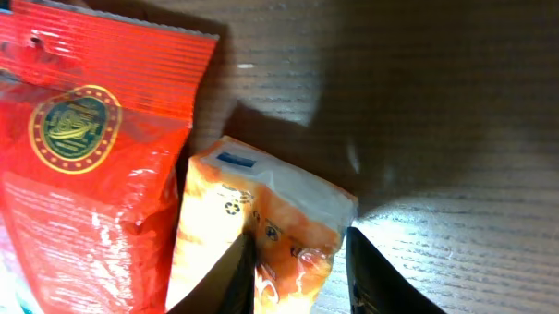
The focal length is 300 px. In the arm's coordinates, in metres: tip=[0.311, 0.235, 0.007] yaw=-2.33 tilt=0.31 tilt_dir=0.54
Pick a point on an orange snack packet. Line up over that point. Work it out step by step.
Orange snack packet: pixel (251, 194)
Spot straight below the gripper: (292, 256)
Gap right in the image ≈ -0.011 m
Gap up in the image ≈ 0.023 m
Image right, in the arm's axes = (cos(yaw), sin(yaw)) = (cos(-2.33), sin(-2.33)) = (-0.688, -0.725)
Image up, in the arm's axes = (-sin(yaw), cos(yaw)) = (0.725, -0.688)
Move = gap right · image right + gap up · image up = -0.011 · (-0.688, -0.725) + 0.023 · (0.725, -0.688) = (0.024, -0.008) m
Target = tip + move = (0.311, 0.235) + (0.024, -0.008) = (0.335, 0.227) m
Length of the move = √(0.024² + (-0.008)²) = 0.025 m
Lined up to begin with (within 0.02 m)? 0.025 ≥ 0.02, so no
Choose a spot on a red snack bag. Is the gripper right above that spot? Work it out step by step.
Red snack bag: pixel (103, 70)
Spot straight below the gripper: (292, 256)
Gap right in the image ≈ -0.060 m
Gap up in the image ≈ 0.056 m
Image right, in the arm's axes = (cos(yaw), sin(yaw)) = (cos(-2.33), sin(-2.33)) = (-0.688, -0.725)
Image up, in the arm's axes = (-sin(yaw), cos(yaw)) = (0.725, -0.688)
Move = gap right · image right + gap up · image up = -0.060 · (-0.688, -0.725) + 0.056 · (0.725, -0.688) = (0.082, 0.005) m
Target = tip + move = (0.311, 0.235) + (0.082, 0.005) = (0.393, 0.240) m
Length of the move = √(0.082² + 0.005²) = 0.082 m
Lined up (within 0.02 m)? 0.082 ≥ 0.02, so no
